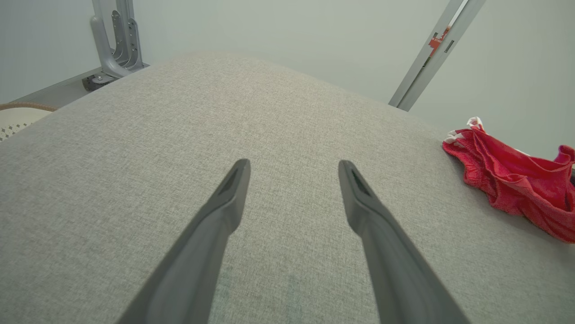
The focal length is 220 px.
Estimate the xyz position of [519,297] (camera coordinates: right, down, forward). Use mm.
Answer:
(216, 133, 186)

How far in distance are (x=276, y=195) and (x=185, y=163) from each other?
9.0 cm

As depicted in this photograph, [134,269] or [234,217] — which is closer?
[234,217]

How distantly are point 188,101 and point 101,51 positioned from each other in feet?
2.492

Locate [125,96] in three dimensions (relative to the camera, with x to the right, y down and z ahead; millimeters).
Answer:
(-201, -72, 264)

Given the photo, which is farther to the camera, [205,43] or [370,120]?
[205,43]

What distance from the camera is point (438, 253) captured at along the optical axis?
19.8 cm

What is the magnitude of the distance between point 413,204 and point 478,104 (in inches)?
26.80

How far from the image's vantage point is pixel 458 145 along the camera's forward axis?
338 mm

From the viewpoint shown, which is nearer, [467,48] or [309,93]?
[309,93]

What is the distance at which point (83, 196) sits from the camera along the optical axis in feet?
0.532

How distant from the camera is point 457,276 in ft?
0.615

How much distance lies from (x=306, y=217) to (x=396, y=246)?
0.134m

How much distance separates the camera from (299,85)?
382 mm

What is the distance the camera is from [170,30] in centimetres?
77.3

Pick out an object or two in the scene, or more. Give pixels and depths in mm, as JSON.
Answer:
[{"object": "garment", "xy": [516, 180], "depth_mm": 245}]

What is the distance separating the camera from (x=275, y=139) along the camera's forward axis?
9.99 inches

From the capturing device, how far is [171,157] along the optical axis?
0.671 feet
